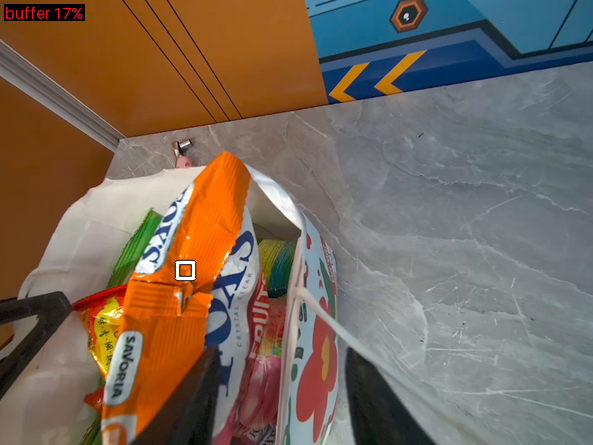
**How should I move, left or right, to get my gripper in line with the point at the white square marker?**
Left, judging by the image.

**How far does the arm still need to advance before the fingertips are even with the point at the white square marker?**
Approximately 0.9 inches.

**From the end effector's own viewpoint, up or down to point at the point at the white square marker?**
Needs to go up.

